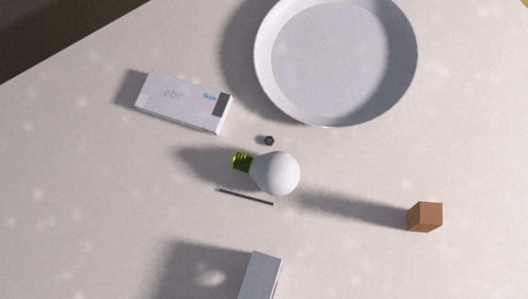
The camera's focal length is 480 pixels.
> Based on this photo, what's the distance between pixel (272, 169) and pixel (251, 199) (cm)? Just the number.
6.8
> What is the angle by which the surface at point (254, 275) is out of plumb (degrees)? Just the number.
90
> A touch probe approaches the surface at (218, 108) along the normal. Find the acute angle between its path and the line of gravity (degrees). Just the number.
0
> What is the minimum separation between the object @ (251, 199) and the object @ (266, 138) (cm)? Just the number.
7.5
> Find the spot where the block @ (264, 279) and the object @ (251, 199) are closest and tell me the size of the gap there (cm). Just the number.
6.5
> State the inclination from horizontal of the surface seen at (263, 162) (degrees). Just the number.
34
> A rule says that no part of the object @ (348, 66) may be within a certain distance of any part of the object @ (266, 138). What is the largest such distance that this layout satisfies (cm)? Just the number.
3.7
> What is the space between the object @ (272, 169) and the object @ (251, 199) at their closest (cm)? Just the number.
1.4
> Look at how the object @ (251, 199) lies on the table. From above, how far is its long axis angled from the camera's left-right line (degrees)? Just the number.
16
